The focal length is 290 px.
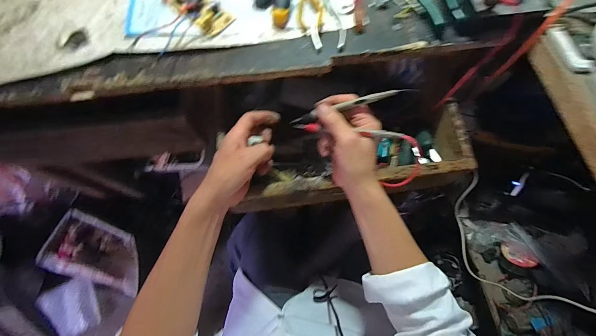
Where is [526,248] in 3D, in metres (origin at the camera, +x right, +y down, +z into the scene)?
(0.502, 0.178, 0.630)

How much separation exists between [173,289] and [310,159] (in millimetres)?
310

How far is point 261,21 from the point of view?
420 millimetres

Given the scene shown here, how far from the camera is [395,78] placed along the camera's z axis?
21.63 inches

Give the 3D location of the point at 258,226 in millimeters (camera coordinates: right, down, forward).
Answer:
(-87, 129, 633)

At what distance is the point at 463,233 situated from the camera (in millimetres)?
662

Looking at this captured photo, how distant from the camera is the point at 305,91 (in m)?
0.536

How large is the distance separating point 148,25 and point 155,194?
733 mm

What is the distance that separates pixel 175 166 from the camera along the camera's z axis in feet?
2.949

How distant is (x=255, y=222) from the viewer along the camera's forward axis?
64.4cm

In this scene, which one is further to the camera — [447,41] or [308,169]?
[308,169]

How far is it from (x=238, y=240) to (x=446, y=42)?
584 mm

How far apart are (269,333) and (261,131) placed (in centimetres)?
32.2

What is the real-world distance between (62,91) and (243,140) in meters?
0.253

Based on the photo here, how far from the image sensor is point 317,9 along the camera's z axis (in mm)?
424

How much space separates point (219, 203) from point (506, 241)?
0.646 m

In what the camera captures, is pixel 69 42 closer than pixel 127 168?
Yes

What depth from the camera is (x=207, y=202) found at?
0.373m

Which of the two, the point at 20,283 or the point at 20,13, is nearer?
the point at 20,13

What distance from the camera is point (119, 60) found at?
0.398 meters

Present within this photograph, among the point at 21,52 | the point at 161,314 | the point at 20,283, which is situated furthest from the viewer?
the point at 20,283

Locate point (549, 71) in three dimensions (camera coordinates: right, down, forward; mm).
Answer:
(355, -136, 405)

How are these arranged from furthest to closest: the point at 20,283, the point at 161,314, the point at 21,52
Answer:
the point at 20,283, the point at 21,52, the point at 161,314
